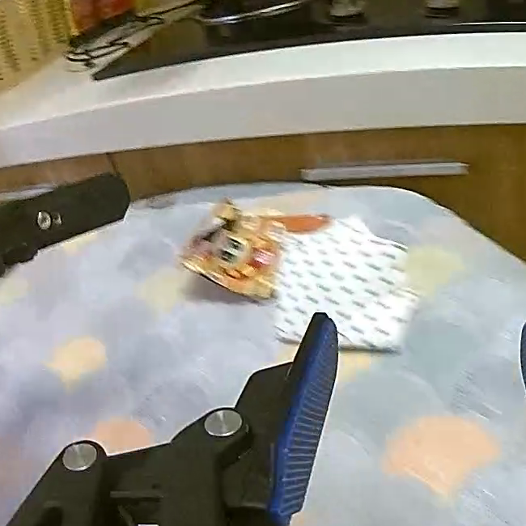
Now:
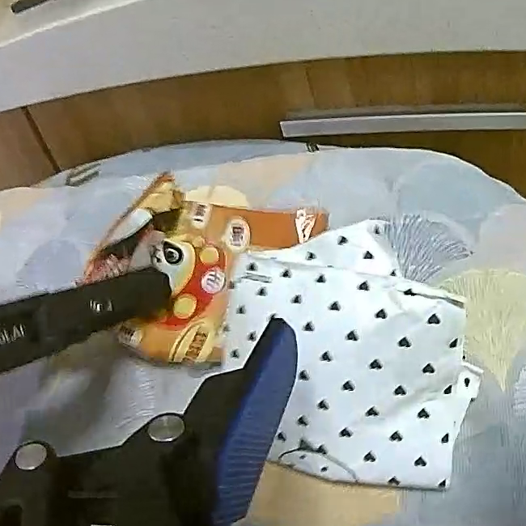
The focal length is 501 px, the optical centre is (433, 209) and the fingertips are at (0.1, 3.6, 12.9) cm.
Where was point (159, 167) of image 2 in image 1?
[218, 197]
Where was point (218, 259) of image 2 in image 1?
[265, 246]
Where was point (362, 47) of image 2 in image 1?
[355, 124]
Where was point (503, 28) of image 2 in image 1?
[458, 111]
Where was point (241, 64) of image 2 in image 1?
[273, 133]
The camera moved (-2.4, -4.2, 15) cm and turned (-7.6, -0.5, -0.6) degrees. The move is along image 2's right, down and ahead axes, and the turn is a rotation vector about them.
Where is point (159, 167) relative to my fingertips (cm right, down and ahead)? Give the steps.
Match in image 1: (218, 197)
Lens distortion: too large to triangulate
Estimated depth ≈ 26.3 cm
Right of the camera ≈ -16.2 cm
Down from the camera ≈ -2.4 cm
From the fingertips = (right, down, depth) − fingertips = (-16.2, -2.4, 26.3) − (0.1, 3.6, 12.9) = (-16.3, -6.0, 13.4) cm
If I closed now, would that point be between the fingertips? no
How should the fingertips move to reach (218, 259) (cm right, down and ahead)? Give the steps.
Match in image 1: (265, 246)
Lens distortion: large, but it has little effect on this depth
Without the rotation = (265, 246) rotated by (7.6, 0.5, 0.6) degrees = (270, 178)
Disparity in y = 178 − 259 = -81 px
Pixels from centre = 178 − 209 = -31 px
Depth = (focal length × move down − pixels from centre × move ahead) / disparity = (501 × (-4.2) − (-31) × 15) / (-81) = (-2104.2 − (-465)) / (-81) = -1639.2 / (-81) = 20.2 cm
Right of the camera ≈ -9.3 cm
Down from the camera ≈ 2.2 cm
From the fingertips = (right, down, depth) − fingertips = (-9.3, 2.2, 20.2) − (0.1, 3.6, 12.9) = (-9.4, -1.4, 7.3) cm
If I closed now, would that point be between the fingertips? no
